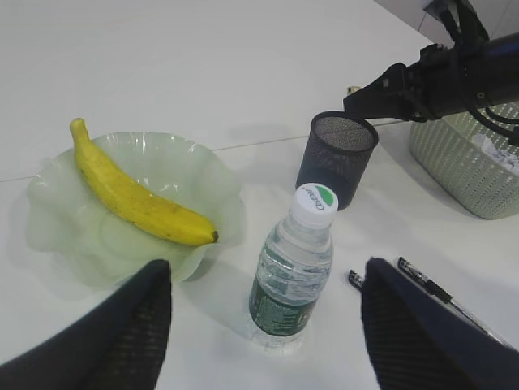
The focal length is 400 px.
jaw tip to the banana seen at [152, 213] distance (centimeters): 33
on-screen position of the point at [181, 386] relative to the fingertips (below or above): below
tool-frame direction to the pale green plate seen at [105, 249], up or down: down
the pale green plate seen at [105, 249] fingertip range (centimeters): 35
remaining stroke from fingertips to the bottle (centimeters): 16
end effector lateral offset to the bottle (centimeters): 2 right
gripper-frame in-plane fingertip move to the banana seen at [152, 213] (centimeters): 12 left, then 11 down
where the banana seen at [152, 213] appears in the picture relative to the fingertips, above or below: above
